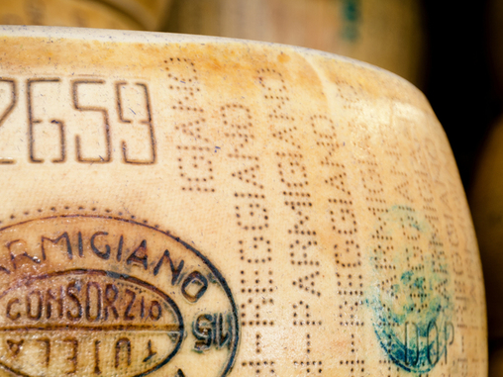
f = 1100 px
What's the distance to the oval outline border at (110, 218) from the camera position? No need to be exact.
approximately 41 cm
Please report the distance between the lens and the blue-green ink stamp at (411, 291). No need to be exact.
approximately 45 cm
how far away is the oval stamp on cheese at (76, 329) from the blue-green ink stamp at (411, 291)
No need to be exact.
approximately 14 cm
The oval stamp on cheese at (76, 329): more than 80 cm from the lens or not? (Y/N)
N
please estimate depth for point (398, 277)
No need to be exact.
approximately 45 cm
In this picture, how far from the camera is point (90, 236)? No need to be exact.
approximately 40 cm
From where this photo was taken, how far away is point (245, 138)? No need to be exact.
approximately 43 cm
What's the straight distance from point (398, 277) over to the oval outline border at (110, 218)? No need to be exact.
approximately 12 cm
